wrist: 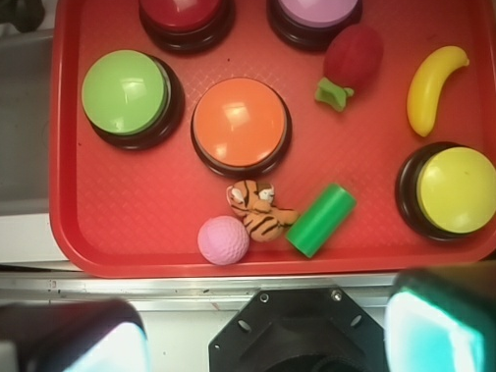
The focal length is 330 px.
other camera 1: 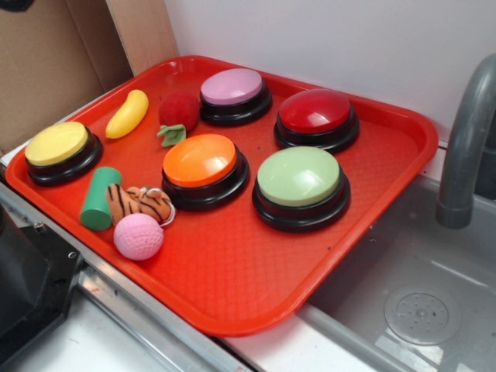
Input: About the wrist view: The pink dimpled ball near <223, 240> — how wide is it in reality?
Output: approximately 4.0 centimetres
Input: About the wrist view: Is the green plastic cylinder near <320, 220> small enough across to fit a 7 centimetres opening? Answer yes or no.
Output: yes
